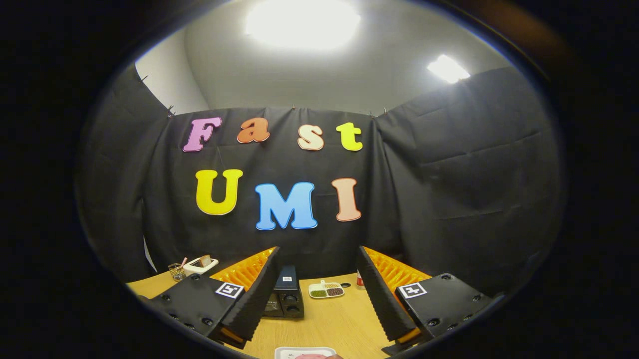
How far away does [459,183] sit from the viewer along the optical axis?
2.024 feet

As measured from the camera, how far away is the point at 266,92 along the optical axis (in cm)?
196.4

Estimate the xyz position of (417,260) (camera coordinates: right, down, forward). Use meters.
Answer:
(0.533, 0.483, 0.729)

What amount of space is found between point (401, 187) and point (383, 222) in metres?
0.283

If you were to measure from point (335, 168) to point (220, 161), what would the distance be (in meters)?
0.784

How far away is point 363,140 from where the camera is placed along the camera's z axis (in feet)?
4.139

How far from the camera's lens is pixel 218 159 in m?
0.920

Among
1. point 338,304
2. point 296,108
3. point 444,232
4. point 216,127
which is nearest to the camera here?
point 338,304

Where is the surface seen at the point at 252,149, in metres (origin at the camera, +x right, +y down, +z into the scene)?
(-0.481, -0.284, 1.005)

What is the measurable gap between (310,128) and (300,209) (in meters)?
0.709

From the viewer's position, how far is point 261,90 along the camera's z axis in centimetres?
194.2

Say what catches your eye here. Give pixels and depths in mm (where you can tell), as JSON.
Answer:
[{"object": "toaster oven", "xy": [285, 297], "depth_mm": 350}, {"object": "glass cup", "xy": [176, 271]}, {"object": "white divided dish", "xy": [326, 289], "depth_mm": 611}, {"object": "white tray", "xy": [200, 266], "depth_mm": 527}, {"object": "wooden table", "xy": [329, 322]}, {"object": "white plate", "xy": [300, 352]}]

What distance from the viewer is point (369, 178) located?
3.730 feet

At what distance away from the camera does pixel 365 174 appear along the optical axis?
1.142 m

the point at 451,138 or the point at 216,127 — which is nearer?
the point at 451,138

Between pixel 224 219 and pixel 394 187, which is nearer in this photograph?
pixel 224 219

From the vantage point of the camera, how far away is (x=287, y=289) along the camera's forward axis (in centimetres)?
36.6

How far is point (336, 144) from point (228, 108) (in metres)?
1.001
